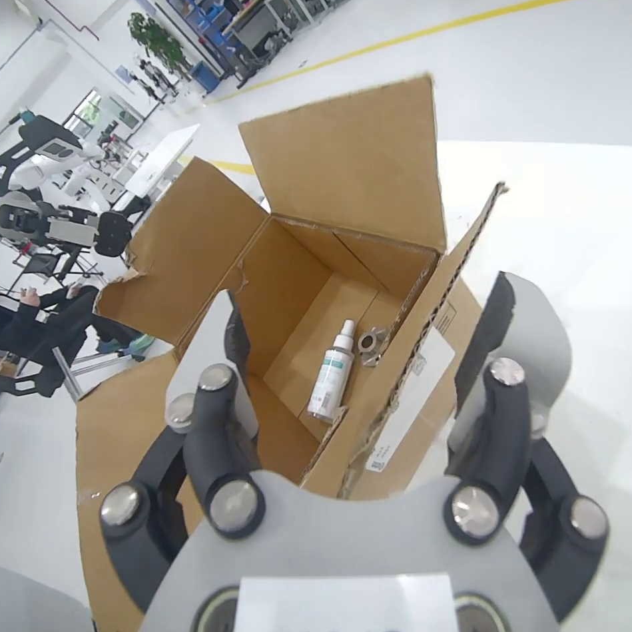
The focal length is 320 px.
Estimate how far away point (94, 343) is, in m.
2.302
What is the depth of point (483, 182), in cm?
47.9
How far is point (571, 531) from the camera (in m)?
0.063
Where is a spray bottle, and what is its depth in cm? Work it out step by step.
Pixel: (331, 373)
Edge pixels: (319, 418), (351, 320)
Apparent size = sqrt((351 - 319)^2 + (418 - 320)^2) = 103 px
Physical size: about 13.5 cm
Depth = focal length * physical size / apparent size = 320 * 13.5 / 103 = 41.9 cm
